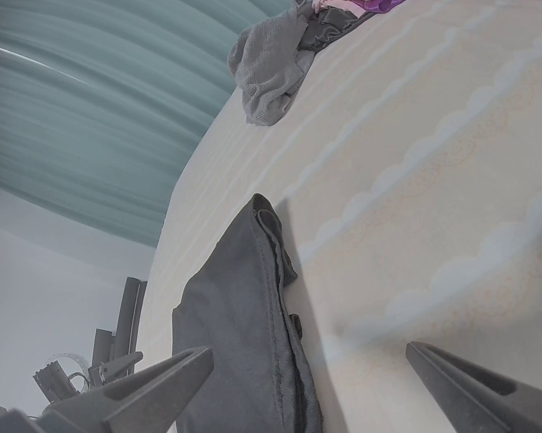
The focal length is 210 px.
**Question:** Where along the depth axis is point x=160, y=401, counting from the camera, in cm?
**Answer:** Roughly 5.2 cm.

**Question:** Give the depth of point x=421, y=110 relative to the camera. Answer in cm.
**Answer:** Approximately 12.3 cm.

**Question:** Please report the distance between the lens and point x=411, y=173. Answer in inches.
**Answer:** Depth: 4.5 in.

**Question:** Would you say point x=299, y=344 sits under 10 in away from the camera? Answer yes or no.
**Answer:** Yes.

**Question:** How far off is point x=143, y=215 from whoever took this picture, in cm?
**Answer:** It's about 219.0 cm away.

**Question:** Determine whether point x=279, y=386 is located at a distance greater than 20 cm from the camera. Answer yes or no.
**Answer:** No.

